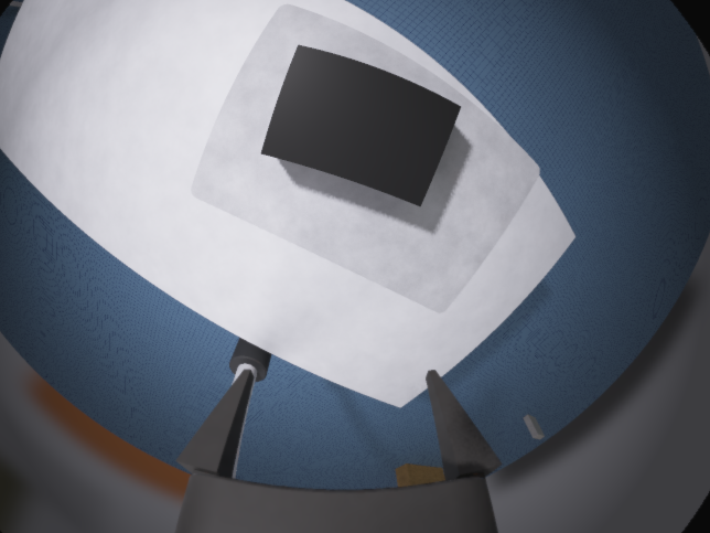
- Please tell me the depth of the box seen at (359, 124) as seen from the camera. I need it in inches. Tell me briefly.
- In this image, the depth of the box seen at (359, 124) is roughly 12 in.
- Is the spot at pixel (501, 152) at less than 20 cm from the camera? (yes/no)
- no
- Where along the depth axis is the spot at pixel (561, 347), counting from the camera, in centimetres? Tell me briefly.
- The spot at pixel (561, 347) sits 161 cm from the camera.
